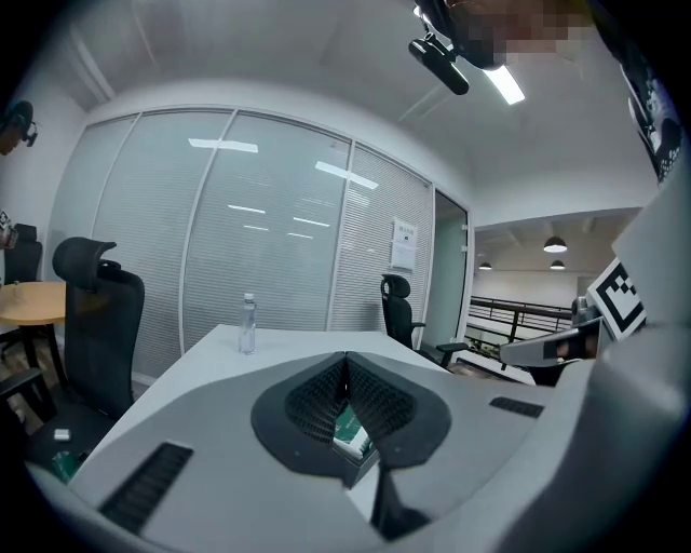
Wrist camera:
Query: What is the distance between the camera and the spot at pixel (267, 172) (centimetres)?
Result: Estimated at 105.2 centimetres.
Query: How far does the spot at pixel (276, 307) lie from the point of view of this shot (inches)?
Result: About 43.6 inches.
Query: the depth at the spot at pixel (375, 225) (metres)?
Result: The depth is 1.403 metres.
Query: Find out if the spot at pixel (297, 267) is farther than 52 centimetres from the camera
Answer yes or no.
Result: yes
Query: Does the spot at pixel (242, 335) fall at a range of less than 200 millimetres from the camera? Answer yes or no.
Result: no
